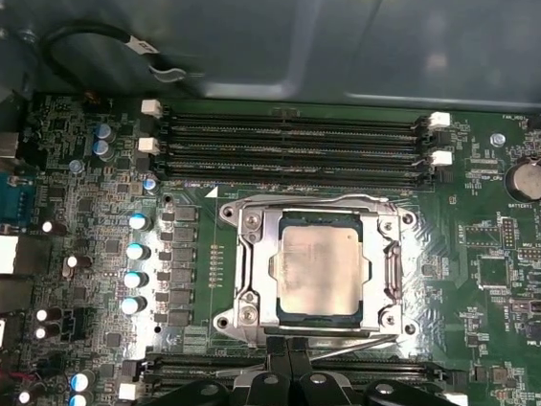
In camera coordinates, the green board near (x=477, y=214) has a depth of 203 mm.
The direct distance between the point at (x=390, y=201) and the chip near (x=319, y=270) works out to 54 mm.
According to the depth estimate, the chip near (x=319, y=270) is 186 mm from the camera.
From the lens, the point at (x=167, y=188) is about 199 mm away.
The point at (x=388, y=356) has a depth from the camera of 187 mm.
